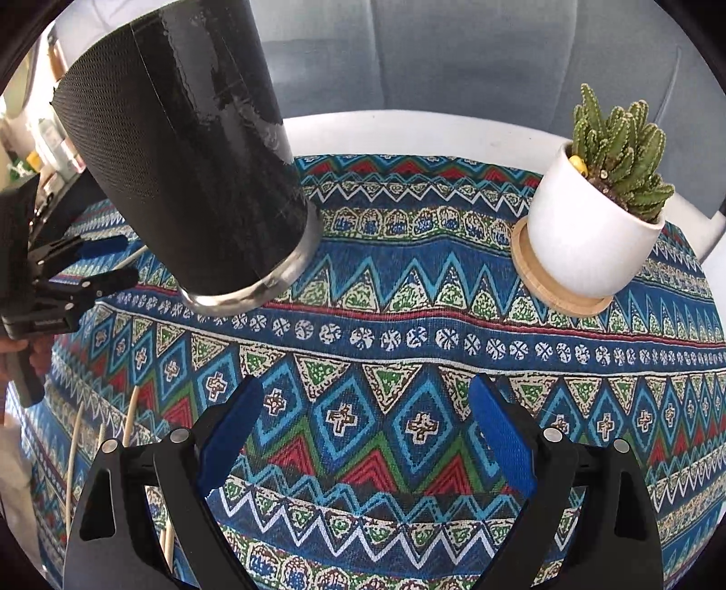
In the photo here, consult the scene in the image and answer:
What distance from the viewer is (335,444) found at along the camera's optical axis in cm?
11.4

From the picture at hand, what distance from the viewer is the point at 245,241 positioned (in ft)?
0.429

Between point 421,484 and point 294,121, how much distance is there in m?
0.384

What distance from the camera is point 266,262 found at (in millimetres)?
150

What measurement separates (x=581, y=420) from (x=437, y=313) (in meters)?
0.101

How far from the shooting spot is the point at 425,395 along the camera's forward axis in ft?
0.396

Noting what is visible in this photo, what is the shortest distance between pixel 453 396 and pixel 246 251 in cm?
12.5

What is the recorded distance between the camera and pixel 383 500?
98 millimetres

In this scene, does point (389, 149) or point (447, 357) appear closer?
point (447, 357)

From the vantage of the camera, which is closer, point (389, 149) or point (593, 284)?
point (593, 284)

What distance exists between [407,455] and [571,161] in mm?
156

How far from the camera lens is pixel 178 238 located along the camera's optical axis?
111mm

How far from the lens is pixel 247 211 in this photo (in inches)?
4.76

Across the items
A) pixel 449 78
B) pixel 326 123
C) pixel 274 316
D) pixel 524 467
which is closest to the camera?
pixel 524 467

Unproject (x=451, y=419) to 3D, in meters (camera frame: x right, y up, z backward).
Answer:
(0.040, -0.053, -0.114)

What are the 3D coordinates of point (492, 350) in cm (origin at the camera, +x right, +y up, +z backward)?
(6.6, -2.4, -12.9)

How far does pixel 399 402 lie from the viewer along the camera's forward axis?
12.1 cm

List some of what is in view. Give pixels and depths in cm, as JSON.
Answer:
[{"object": "patterned cloth", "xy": [409, 363], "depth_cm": 12.9}]
